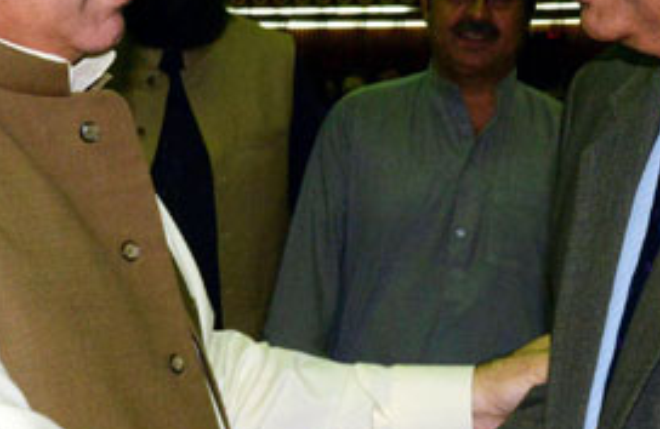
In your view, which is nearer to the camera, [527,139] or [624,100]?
[624,100]

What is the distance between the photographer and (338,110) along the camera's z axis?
4.21m

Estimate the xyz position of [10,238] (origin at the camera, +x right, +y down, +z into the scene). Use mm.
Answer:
(-341, 26, 1718)

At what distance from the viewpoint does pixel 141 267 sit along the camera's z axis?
1.89m

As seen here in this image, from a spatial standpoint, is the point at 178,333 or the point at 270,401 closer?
the point at 178,333

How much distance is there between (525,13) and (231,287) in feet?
3.72

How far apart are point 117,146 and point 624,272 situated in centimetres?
68

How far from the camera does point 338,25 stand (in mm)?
12589

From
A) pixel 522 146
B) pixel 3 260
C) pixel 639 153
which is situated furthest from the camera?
pixel 522 146

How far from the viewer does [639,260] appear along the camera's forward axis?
6.71 feet

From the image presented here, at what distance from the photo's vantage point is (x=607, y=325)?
6.78 ft

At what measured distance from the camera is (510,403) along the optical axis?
2.54 m

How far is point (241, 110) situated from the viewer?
13.9 ft

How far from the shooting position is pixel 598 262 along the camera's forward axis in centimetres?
213

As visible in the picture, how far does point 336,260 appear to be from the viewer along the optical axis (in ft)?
13.5

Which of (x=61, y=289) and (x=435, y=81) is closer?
(x=61, y=289)

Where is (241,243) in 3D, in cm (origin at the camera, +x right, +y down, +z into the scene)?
(-23, 8, 421)

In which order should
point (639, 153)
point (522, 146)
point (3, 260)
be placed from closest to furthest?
1. point (3, 260)
2. point (639, 153)
3. point (522, 146)

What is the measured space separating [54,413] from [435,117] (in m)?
2.64

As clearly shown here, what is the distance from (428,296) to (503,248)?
0.23m

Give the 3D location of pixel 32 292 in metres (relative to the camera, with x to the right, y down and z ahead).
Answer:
(-0.32, 0.08, 1.71)

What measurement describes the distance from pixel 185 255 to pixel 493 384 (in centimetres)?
58

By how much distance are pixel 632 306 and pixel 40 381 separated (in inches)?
29.9
